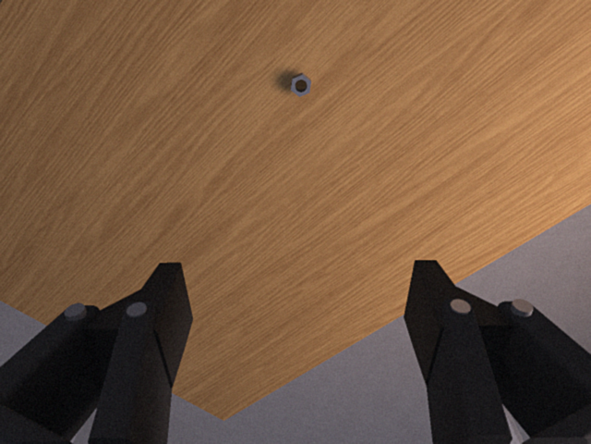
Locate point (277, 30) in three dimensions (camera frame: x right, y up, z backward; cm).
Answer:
(-1.4, 15.3, -32.2)

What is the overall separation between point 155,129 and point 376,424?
7.898 feet

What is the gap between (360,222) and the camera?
42.3 centimetres

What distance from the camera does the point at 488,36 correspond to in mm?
325

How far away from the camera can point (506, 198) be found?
16.06 inches

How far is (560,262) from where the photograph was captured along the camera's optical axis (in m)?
1.67

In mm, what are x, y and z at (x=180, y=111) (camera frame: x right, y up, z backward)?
(-102, 98, -357)

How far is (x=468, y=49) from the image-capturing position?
0.33 metres

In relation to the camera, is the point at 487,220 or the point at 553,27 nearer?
the point at 553,27

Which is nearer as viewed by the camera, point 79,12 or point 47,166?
point 79,12

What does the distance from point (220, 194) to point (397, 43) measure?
8.36 inches

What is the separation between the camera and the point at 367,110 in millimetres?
357

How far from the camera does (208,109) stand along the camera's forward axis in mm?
356

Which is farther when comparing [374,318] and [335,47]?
[374,318]

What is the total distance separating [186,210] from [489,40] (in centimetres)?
31.6

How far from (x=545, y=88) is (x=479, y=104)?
0.182 ft

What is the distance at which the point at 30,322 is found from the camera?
6.070 feet

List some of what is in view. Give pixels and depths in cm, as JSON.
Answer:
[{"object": "nut", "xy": [298, 91], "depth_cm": 34.2}]
